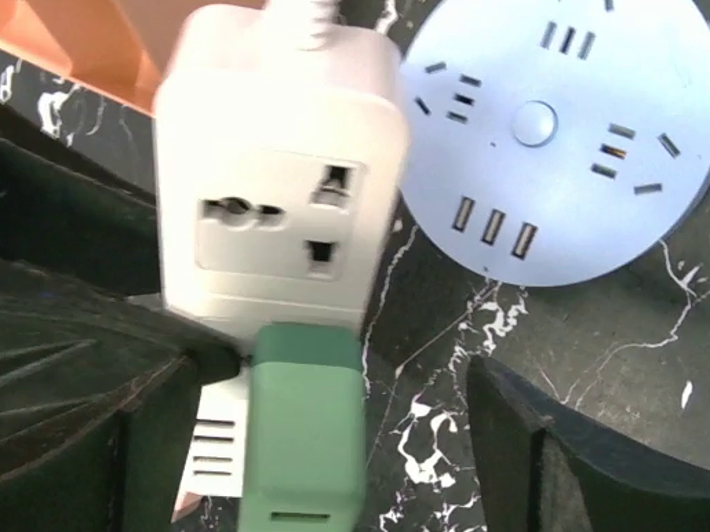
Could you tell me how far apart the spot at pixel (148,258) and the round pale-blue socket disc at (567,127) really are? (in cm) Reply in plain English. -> The estimated distance from the round pale-blue socket disc at (567,127) to the spot at pixel (148,258) is 13.5 centimetres.
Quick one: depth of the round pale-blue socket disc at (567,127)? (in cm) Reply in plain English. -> Looking through the camera, the round pale-blue socket disc at (567,127) is about 19.1 centimetres away.
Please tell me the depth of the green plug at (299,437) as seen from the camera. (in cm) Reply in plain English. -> In this image, the depth of the green plug at (299,437) is roughly 12.4 centimetres.
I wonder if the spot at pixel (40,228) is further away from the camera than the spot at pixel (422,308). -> no
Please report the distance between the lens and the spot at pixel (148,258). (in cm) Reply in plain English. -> The camera sees the spot at pixel (148,258) at a depth of 17.3 centimetres.
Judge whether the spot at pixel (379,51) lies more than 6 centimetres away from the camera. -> yes
